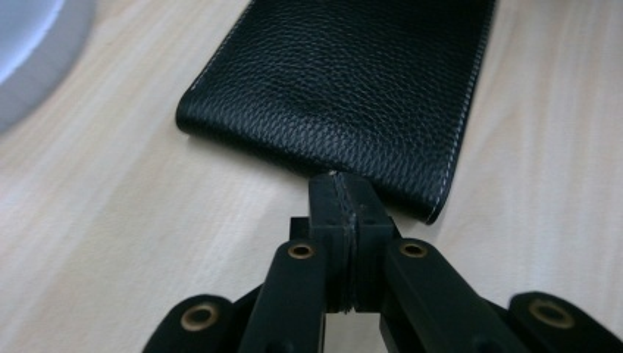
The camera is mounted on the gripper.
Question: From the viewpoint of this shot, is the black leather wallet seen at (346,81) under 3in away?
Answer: nope

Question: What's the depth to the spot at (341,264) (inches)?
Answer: The camera is 3.1in from the spot at (341,264).

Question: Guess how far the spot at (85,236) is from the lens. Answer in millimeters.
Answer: It's roughly 119mm from the lens.

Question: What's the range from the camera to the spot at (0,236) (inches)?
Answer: It's about 4.7in away.

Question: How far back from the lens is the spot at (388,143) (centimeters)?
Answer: Roughly 12.2cm.

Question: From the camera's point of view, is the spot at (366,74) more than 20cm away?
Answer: nope

